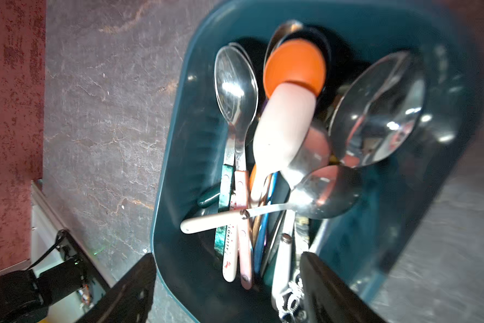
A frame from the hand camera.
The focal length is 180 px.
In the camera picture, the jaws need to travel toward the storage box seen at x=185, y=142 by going up.
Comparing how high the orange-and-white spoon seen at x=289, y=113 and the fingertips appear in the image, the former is higher.
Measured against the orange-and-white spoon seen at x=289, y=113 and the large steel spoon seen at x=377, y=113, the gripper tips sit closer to the orange-and-white spoon.
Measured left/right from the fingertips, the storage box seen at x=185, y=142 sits 4.3cm left.
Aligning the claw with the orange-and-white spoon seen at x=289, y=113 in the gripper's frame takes 4.2cm right and 5.7cm up.
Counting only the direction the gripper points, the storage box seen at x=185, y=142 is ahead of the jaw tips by 10.4cm.
